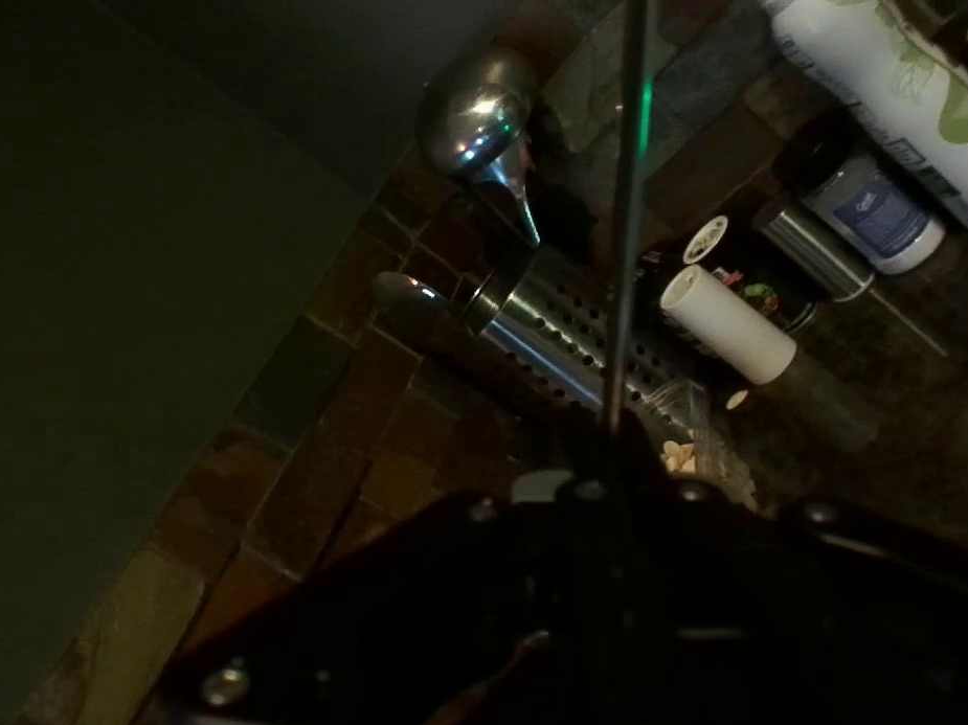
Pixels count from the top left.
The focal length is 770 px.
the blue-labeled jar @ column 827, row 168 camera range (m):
0.455
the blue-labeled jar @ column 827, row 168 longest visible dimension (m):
0.110
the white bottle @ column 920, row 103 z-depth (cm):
40.4
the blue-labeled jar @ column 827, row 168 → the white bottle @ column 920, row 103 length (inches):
2.4
